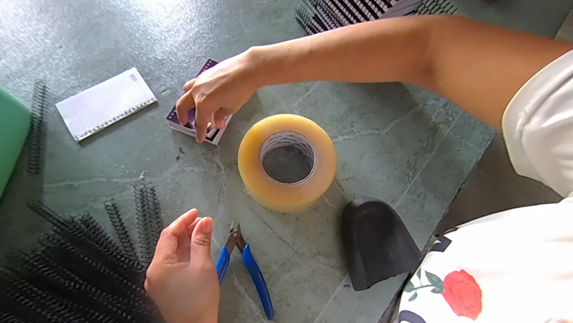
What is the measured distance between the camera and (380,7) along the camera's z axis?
1.022 feet

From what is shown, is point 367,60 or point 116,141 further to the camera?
point 116,141

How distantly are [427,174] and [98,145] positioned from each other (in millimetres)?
512

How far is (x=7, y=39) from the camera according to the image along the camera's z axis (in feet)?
1.47

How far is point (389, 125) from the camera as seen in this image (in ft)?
1.40

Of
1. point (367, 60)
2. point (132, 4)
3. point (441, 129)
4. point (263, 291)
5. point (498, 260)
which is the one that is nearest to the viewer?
point (498, 260)

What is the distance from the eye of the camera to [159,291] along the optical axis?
23.4cm

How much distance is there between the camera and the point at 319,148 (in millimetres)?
346

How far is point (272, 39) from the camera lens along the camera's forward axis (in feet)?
1.55

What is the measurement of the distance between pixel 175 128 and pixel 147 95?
0.08m

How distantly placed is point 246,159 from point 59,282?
0.25m

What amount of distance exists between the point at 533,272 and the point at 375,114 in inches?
11.65

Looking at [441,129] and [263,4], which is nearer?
[441,129]

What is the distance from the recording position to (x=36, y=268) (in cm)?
29.0

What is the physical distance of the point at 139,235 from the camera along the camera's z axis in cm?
33.6

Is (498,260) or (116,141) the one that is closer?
(498,260)

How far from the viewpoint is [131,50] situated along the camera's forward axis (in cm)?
44.8

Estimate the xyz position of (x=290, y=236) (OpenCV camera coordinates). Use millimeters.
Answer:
(6, 105, 351)

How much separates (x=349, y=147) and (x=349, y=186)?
0.07 metres

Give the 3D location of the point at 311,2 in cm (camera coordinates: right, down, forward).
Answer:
(4.3, -26.9, 42.7)

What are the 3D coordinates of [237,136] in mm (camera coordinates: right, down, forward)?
(-78, -39, 399)

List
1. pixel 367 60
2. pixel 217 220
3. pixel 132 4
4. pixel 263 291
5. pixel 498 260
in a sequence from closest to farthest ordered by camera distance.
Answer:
pixel 498 260
pixel 367 60
pixel 263 291
pixel 217 220
pixel 132 4

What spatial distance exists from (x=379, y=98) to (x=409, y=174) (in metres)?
0.14
